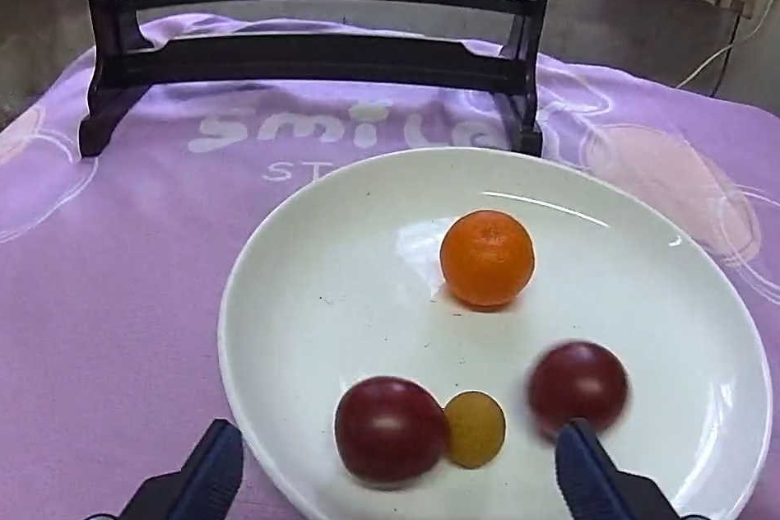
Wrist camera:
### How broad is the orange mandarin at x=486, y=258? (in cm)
4.6 centimeters.

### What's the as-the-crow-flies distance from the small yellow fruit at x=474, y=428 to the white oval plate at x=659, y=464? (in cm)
8.9 centimeters.

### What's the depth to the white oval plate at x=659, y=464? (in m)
0.191 meters.

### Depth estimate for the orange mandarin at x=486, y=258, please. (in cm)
22.9 centimeters.

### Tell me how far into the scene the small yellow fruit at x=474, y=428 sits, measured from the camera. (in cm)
18.1 centimeters.

